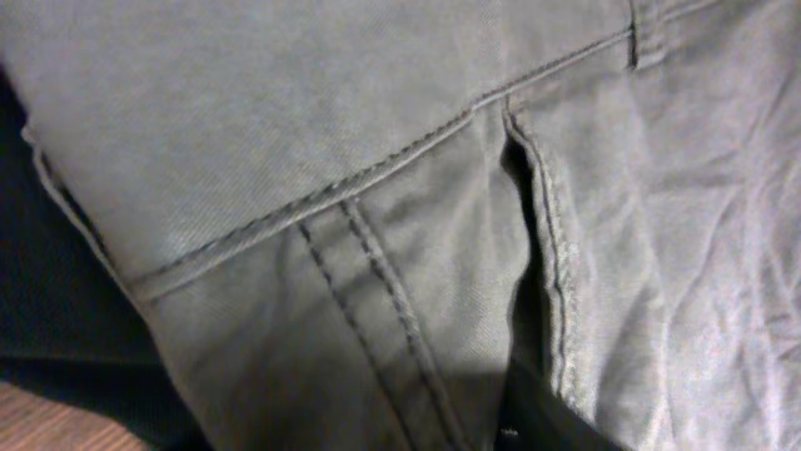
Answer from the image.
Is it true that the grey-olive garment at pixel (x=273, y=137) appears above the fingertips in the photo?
yes
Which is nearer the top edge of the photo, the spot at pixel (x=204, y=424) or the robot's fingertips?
the robot's fingertips
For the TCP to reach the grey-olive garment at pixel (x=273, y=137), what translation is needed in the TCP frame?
20 millimetres left, then 56 millimetres up, then 5 millimetres back
